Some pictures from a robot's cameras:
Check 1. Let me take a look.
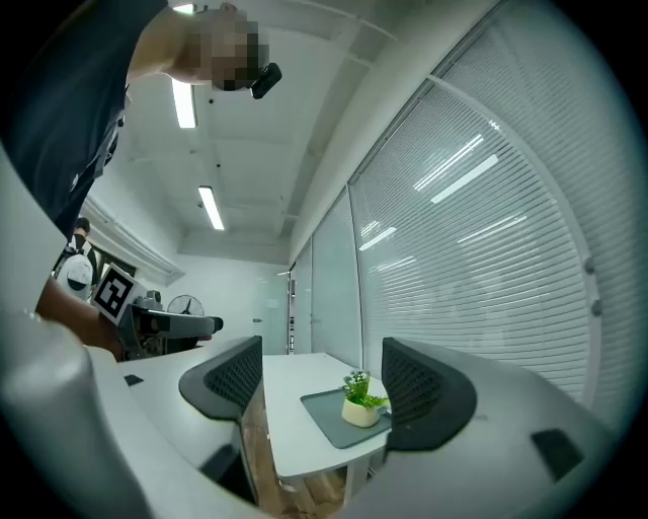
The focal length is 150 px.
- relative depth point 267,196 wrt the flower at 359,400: 2.51 meters.
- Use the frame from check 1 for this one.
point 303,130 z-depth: 1.52 meters.
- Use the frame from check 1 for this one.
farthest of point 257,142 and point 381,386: Point 257,142.
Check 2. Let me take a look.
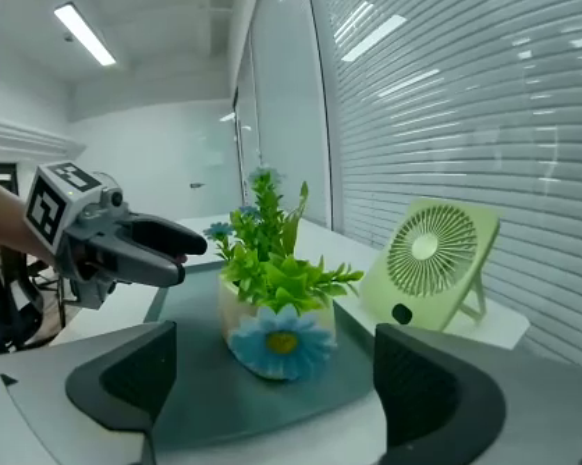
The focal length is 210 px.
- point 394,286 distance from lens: 0.25 meters.
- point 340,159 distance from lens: 0.64 meters.
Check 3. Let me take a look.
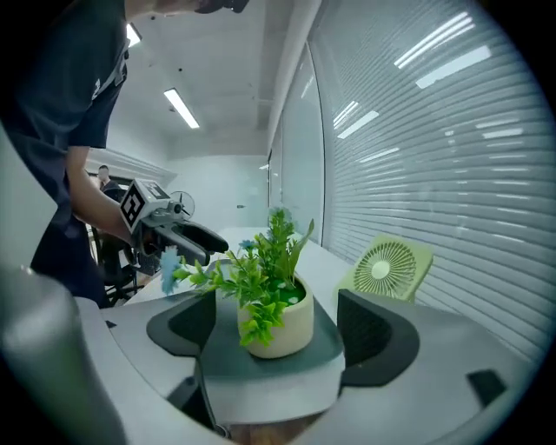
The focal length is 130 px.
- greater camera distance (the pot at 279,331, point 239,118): Point 239,118.
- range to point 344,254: 0.53 meters.
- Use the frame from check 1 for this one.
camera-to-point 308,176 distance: 2.47 meters.
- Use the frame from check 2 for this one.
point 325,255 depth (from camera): 0.49 meters.
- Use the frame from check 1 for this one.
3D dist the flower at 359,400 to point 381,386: 0.37 meters.
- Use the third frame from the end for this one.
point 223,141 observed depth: 1.62 meters.
